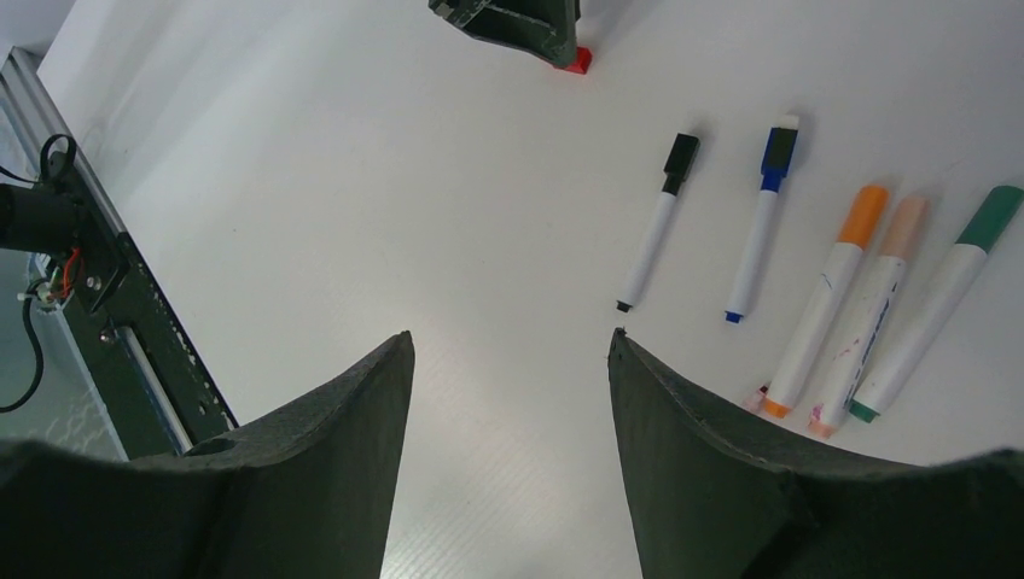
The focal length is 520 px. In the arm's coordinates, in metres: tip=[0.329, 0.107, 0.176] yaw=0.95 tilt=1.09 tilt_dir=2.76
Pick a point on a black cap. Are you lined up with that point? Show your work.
Black cap: at (687, 144)
Going straight down, the gripper lands at: (629, 356)
Error right in the picture: about 0.038 m
Error up in the picture: about 0.116 m
Picture right, in the arm's axes = (cos(yaw), sin(yaw)) = (cos(0.95), sin(0.95)) = (0.582, 0.813)
Picture up, in the arm's axes = (-sin(yaw), cos(yaw)) = (-0.813, 0.582)
Move = error right * picture right + error up * picture up = 0.038 * (0.582, 0.813) + 0.116 * (-0.813, 0.582) = (-0.072, 0.098) m
New position = tip + move = (0.329, 0.107) + (-0.072, 0.098) = (0.257, 0.205) m
Distance to move = sqrt((-0.072)^2 + 0.098^2) = 0.122 m
Lined up (within 0.02 m)? 0.122 >= 0.02, so no
